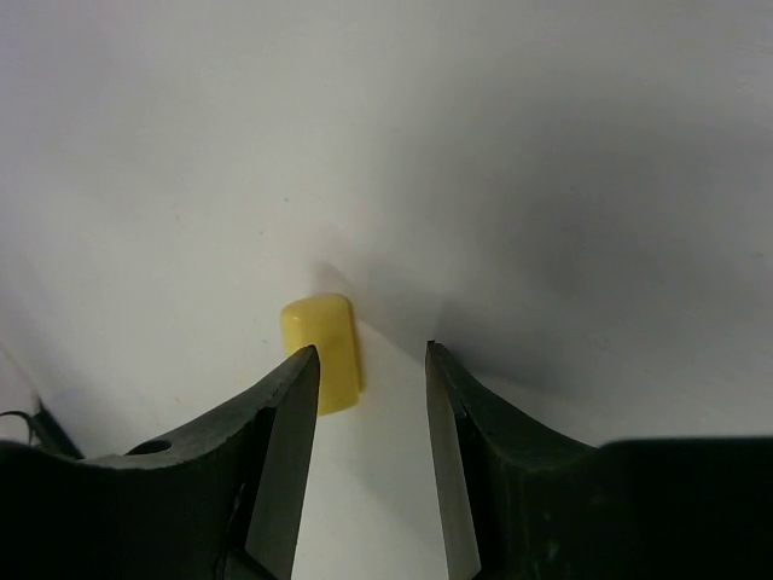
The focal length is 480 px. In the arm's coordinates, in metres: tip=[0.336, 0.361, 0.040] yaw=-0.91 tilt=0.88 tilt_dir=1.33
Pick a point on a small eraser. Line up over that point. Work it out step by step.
Small eraser: pixel (320, 320)
Where the gripper would land: (393, 345)
Gap right in the picture ≈ -0.020 m
Gap up in the picture ≈ 0.008 m
Picture right, in the arm's axes = (cos(yaw), sin(yaw)) = (cos(-0.91), sin(-0.91)) = (0.614, -0.790)
Picture up, in the arm's axes = (-sin(yaw), cos(yaw)) = (0.790, 0.614)
Move = gap right * picture right + gap up * picture up = -0.020 * (0.614, -0.790) + 0.008 * (0.790, 0.614) = (-0.006, 0.021) m
Goal = tip + move = (0.336, 0.361) + (-0.006, 0.021) = (0.330, 0.382) m
Distance to move = sqrt((-0.006)^2 + 0.021^2) = 0.022 m
Lined up already (within 0.02 m)? 0.022 >= 0.02, so no
